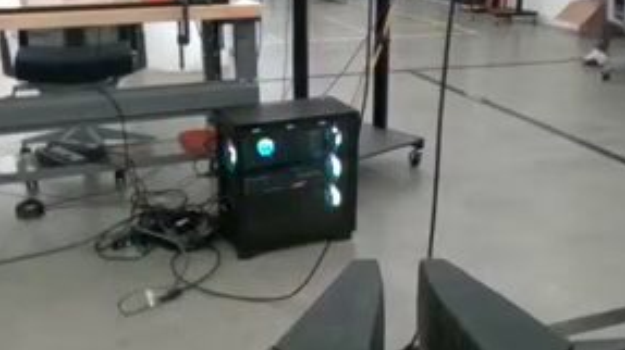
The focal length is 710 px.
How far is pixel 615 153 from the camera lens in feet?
11.34

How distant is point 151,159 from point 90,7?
2.491 ft

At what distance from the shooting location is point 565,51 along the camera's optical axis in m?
5.59

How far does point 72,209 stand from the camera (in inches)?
110.95

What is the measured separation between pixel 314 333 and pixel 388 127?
11.699 ft

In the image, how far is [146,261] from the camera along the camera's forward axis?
7.867 ft

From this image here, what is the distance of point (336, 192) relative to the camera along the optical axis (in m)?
2.52

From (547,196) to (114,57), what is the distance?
182.6 cm

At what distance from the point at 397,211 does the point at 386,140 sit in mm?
521

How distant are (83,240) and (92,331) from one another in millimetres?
616

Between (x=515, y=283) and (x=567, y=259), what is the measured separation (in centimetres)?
28.5

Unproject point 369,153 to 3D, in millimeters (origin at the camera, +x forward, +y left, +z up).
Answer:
(3017, -244, 94)

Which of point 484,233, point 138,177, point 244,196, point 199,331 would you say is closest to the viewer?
point 199,331

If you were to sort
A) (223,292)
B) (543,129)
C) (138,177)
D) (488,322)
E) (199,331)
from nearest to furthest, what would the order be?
1. (488,322)
2. (199,331)
3. (223,292)
4. (138,177)
5. (543,129)

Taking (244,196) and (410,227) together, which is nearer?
(244,196)

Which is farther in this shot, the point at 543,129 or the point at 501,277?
the point at 543,129

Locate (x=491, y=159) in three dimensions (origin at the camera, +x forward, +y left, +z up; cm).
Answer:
(337.0, -86.0, 7.4)

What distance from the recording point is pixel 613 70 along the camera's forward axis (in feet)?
16.83

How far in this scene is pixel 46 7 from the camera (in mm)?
2084

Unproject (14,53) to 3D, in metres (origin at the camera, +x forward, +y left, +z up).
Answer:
(2.508, 1.056, 0.433)

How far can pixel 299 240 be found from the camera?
99.00 inches

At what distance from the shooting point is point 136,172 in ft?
9.68

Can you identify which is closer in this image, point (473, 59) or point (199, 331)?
point (199, 331)
